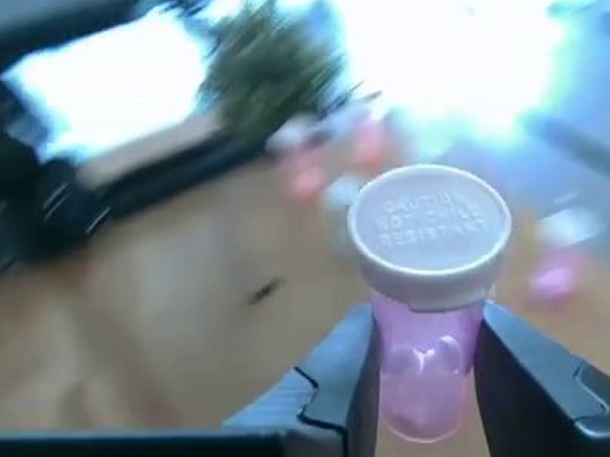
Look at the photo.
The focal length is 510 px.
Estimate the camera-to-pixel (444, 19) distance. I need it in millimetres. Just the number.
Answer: 2888
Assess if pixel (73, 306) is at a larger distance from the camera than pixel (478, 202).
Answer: yes
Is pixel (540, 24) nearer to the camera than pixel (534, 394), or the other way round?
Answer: pixel (534, 394)
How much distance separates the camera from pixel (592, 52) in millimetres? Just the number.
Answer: 2386
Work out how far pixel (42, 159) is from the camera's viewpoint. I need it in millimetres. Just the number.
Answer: 640
